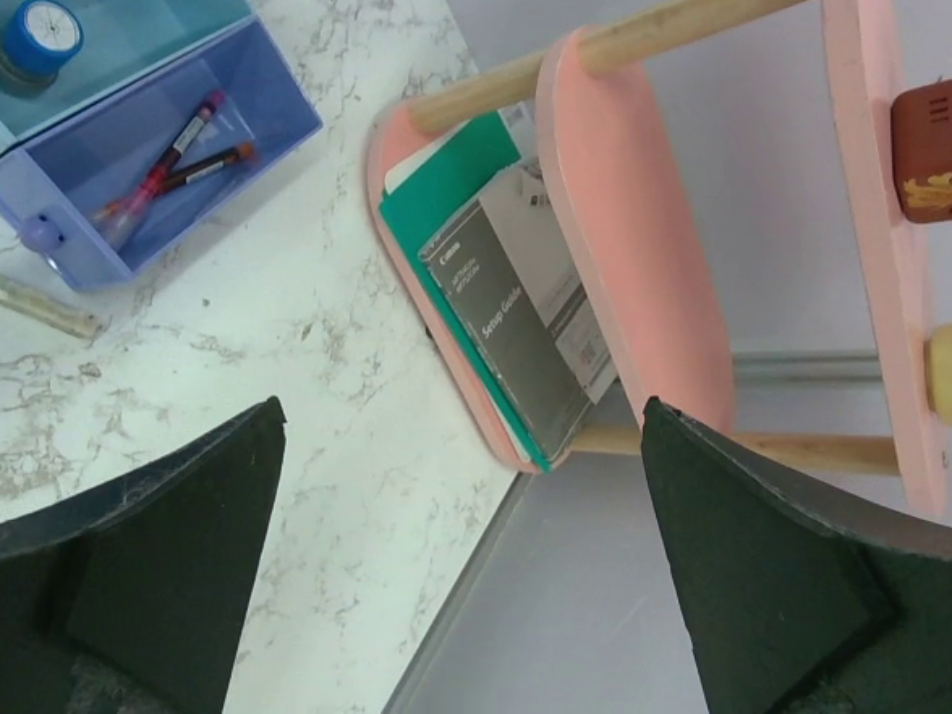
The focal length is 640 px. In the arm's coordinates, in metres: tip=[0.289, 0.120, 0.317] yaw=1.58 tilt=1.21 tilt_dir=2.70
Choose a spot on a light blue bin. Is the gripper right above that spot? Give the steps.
Light blue bin: at (144, 2)
Spot straight below the gripper: (48, 417)
Gap right in the image ≈ 0.030 m
Gap up in the image ≈ 0.259 m
Image right, in the arm's axes = (cos(yaw), sin(yaw)) = (cos(1.58), sin(1.58)) = (-0.009, 1.000)
Image up, in the arm's axes = (-sin(yaw), cos(yaw)) = (-1.000, -0.009)
Move = gap right × image right + gap up × image up = 0.030 × (-0.009, 1.000) + 0.259 × (-1.000, -0.009) = (-0.259, 0.028) m
Target = tip + move = (0.289, 0.120) + (-0.259, 0.028) = (0.030, 0.148) m
Distance to move = √((-0.259)² + 0.028²) = 0.261 m
Lined up (within 0.02 m)? 0.261 ≥ 0.02, so no
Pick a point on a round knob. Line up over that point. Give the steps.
Round knob: at (38, 235)
Spot straight below the gripper: (48, 417)
Gap right in the image ≈ -0.023 m
Gap up in the image ≈ 0.089 m
Image right, in the arm's axes = (cos(yaw), sin(yaw)) = (cos(1.58), sin(1.58)) = (-0.009, 1.000)
Image up, in the arm's axes = (-sin(yaw), cos(yaw)) = (-1.000, -0.009)
Move = gap right × image right + gap up × image up = -0.023 × (-0.009, 1.000) + 0.089 × (-1.000, -0.009) = (-0.089, -0.024) m
Target = tip + move = (0.289, 0.120) + (-0.089, -0.024) = (0.200, 0.096) m
Distance to move = √((-0.089)² + (-0.024)²) = 0.092 m
Already lined up (within 0.02 m)? 0.092 ≥ 0.02, so no
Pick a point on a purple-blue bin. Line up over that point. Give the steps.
Purple-blue bin: at (94, 156)
Spot straight below the gripper: (48, 417)
Gap right in the image ≈ 0.009 m
Gap up in the image ≈ 0.152 m
Image right, in the arm's axes = (cos(yaw), sin(yaw)) = (cos(1.58), sin(1.58)) = (-0.009, 1.000)
Image up, in the arm's axes = (-sin(yaw), cos(yaw)) = (-1.000, -0.009)
Move = gap right × image right + gap up × image up = 0.009 × (-0.009, 1.000) + 0.152 × (-1.000, -0.009) = (-0.152, 0.008) m
Target = tip + move = (0.289, 0.120) + (-0.152, 0.008) = (0.137, 0.128) m
Distance to move = √((-0.152)² + 0.008²) = 0.152 m
Already lined up (within 0.02 m)? 0.152 ≥ 0.02, so no
